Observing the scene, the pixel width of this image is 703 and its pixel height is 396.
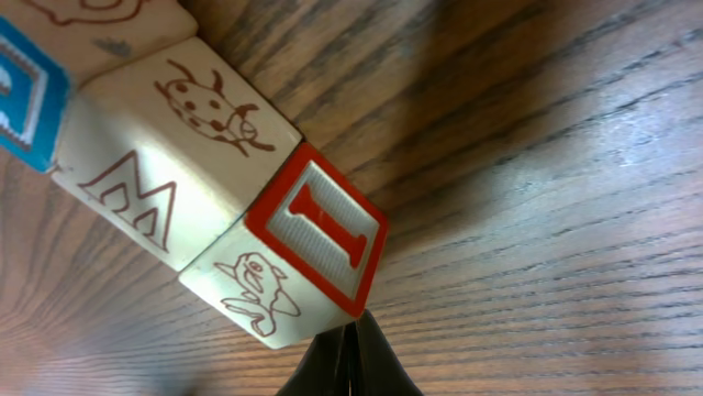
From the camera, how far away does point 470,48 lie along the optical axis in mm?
62

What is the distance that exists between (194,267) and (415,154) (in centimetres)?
5.2

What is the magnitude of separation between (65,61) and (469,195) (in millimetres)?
76

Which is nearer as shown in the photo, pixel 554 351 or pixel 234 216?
pixel 234 216

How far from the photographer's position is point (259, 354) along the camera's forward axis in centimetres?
15.8

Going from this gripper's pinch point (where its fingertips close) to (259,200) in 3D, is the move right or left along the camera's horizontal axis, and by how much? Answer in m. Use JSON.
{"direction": "left", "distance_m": 0.016}

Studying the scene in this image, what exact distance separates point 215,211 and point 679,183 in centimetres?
8.5

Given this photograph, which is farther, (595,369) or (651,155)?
(595,369)

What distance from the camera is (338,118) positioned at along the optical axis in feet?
0.252

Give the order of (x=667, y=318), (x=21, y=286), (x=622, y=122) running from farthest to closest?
1. (x=21, y=286)
2. (x=667, y=318)
3. (x=622, y=122)

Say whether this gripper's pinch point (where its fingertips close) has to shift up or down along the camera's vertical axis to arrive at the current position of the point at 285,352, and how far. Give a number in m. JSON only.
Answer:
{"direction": "down", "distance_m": 0.031}

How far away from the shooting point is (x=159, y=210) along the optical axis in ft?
0.214

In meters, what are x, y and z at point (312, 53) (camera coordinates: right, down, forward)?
(-0.007, -0.028, 0.070)

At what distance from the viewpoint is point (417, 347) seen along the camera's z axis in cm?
12.1

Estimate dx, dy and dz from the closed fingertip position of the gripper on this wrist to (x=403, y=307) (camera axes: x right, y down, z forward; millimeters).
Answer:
(17, -1, 15)

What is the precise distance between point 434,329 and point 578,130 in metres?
0.073

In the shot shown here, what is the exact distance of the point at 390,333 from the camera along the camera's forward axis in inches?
4.72

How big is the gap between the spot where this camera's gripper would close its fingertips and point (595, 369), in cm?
7.4

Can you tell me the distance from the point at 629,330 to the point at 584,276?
0.073 ft

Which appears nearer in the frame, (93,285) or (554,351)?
(554,351)

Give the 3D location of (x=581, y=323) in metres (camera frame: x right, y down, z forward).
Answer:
(0.062, 0.034, 0.093)

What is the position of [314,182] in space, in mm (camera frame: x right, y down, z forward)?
(-7, -3, 78)

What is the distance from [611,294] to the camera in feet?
0.278

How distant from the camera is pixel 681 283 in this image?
7.8 cm

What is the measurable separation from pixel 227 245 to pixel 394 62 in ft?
0.153

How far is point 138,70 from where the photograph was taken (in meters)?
0.059

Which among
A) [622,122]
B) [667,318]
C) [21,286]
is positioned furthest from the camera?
[21,286]
